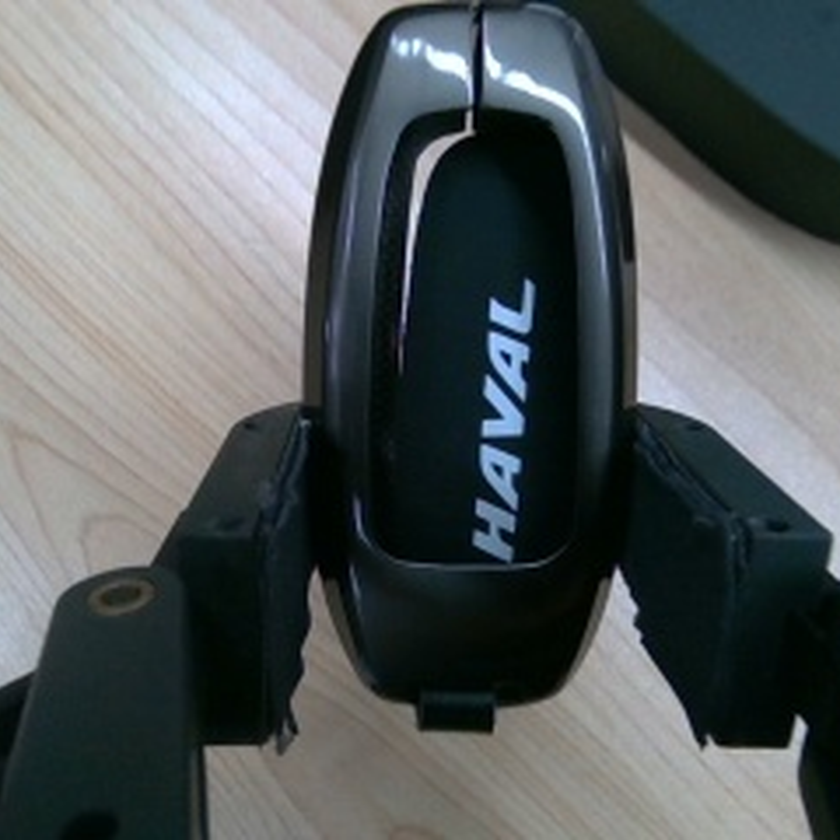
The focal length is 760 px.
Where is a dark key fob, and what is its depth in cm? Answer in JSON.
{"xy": [470, 243], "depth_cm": 8.8}
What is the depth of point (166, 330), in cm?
18.5
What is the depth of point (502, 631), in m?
0.093
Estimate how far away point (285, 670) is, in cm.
7.9
